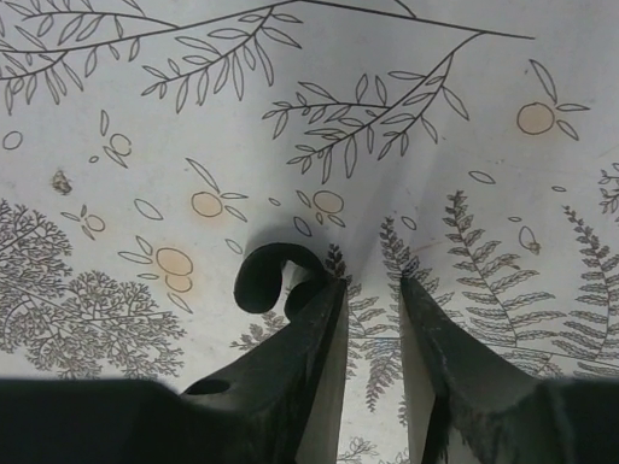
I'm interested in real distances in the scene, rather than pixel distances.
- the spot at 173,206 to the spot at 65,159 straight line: 0.030 metres
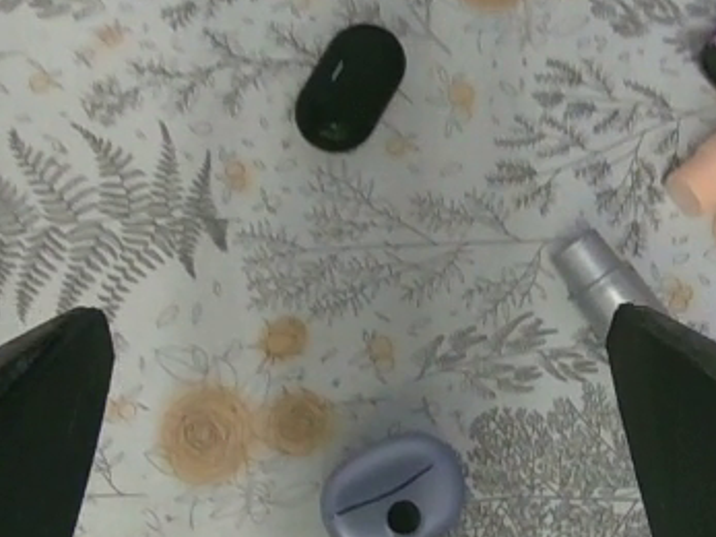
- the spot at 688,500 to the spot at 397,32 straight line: 0.360 metres
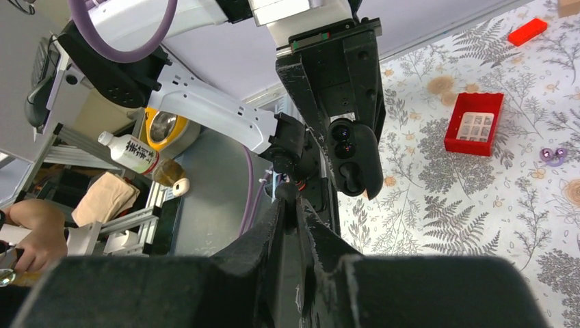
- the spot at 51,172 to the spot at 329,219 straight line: 2.574 metres
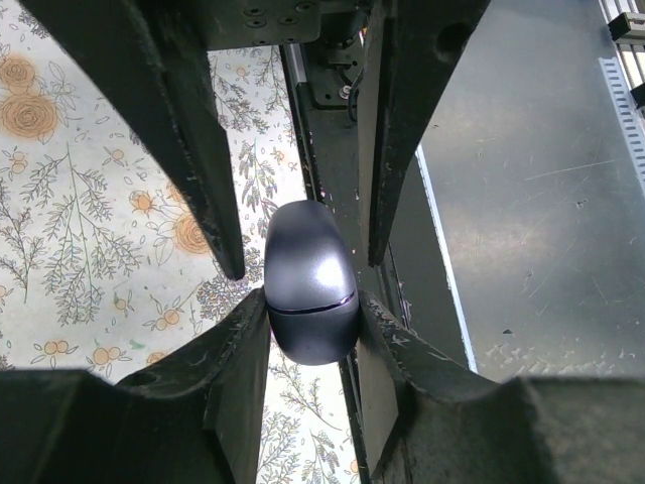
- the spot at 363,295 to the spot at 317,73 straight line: 0.375 metres
